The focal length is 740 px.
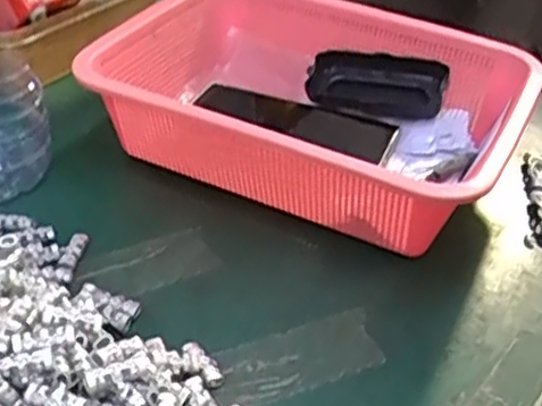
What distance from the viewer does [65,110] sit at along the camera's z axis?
2.027ft

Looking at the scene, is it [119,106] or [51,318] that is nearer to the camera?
[51,318]

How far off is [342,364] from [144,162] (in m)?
0.226

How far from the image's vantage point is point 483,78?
562mm

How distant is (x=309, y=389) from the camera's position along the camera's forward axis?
0.404 m

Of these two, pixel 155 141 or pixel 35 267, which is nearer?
pixel 35 267

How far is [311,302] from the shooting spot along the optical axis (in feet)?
1.499

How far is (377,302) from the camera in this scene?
0.458m

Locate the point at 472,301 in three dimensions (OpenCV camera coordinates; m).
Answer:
(0.129, 0.063, 0.473)

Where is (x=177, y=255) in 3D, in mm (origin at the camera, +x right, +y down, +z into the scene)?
(-61, 35, 482)

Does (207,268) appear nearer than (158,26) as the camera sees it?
Yes

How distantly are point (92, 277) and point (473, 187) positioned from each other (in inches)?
9.37

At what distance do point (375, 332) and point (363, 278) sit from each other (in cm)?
4.6

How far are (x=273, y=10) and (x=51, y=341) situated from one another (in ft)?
1.258

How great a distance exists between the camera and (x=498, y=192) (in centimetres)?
61.4

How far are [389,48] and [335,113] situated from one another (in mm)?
81

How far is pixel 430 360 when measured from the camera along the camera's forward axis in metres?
0.429

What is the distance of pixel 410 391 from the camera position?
0.411m

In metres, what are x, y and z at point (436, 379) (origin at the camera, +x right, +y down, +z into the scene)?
(0.095, 0.101, 0.421)

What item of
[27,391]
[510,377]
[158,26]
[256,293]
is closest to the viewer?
[27,391]

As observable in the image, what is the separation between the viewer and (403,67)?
0.596 m

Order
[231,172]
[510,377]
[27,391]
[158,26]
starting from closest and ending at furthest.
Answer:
[27,391], [510,377], [231,172], [158,26]

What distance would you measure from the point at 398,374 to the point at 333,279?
7.8cm
